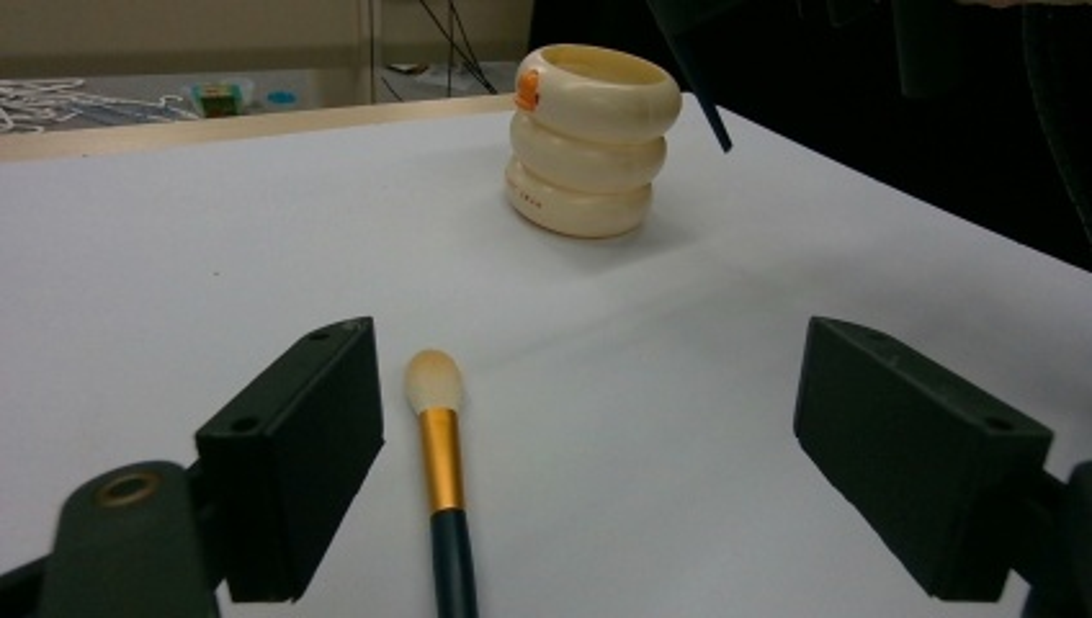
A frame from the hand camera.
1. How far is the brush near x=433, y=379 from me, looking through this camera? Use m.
0.236 m
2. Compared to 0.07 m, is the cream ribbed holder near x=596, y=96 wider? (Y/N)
Y
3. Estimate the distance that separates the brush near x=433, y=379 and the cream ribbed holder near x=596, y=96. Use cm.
18.0 cm
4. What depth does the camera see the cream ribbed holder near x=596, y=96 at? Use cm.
30.8 cm
